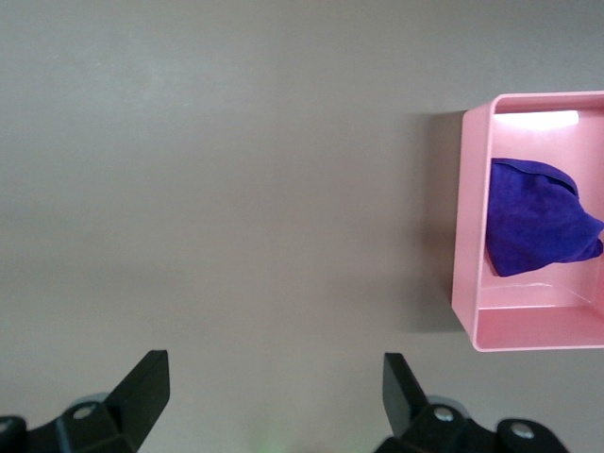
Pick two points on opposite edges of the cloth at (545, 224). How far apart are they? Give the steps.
Real size: about 14.1 cm
Endpoints: (545, 163), (545, 265)
Size in the image = 265 - 163 = 102 px
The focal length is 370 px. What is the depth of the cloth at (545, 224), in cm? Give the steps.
Depth = focal length * real size / size in the image = 370 * 14.1 / 102 = 51.1 cm
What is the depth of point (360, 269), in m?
0.55
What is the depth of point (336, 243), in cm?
54.4
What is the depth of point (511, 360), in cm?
58.9
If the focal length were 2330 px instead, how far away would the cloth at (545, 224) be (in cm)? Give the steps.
Depth = focal length * real size / size in the image = 2330 * 14.1 / 102 = 322.1 cm
